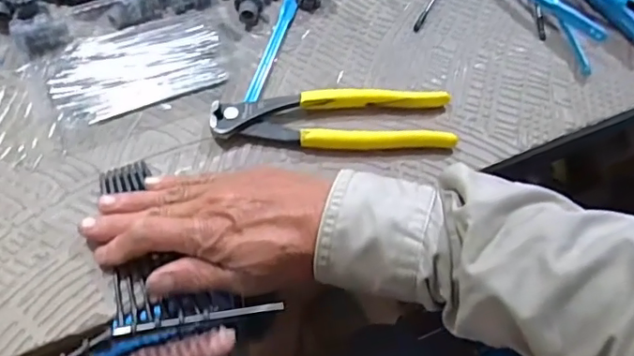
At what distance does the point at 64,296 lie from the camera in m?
0.317

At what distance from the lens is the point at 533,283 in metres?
0.253

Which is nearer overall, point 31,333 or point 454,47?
point 31,333

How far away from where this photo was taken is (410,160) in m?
0.370

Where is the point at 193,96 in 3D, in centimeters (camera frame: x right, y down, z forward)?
(-8.9, -5.9, 39.4)

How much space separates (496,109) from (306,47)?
15.0cm

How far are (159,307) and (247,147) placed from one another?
0.121 m

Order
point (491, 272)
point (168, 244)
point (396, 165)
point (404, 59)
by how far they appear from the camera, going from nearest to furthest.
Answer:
1. point (491, 272)
2. point (168, 244)
3. point (396, 165)
4. point (404, 59)

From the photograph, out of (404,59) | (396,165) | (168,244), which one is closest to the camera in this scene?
(168,244)

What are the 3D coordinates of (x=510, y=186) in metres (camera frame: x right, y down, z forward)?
(0.104, 0.005, 0.291)

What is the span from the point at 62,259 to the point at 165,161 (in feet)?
0.290

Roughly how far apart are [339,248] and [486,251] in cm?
7.6

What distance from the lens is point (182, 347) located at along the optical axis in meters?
0.250

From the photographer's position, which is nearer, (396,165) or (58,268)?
(58,268)

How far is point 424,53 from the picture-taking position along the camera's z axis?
0.419 m

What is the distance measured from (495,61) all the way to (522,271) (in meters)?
0.209

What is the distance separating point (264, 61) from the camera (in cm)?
40.6

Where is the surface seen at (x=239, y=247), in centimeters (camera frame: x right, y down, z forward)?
(-4.2, 3.8, 29.5)

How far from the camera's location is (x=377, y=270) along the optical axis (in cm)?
29.3

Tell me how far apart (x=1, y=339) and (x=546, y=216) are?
300 millimetres

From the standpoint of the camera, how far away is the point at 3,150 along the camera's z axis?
369 mm

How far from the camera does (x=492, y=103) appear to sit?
1.293ft

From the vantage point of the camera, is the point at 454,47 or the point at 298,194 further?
the point at 454,47
